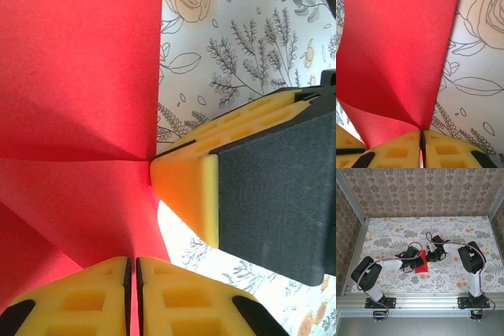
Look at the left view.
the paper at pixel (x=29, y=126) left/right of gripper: Left.
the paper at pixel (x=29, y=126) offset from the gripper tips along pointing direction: 1.7 cm.
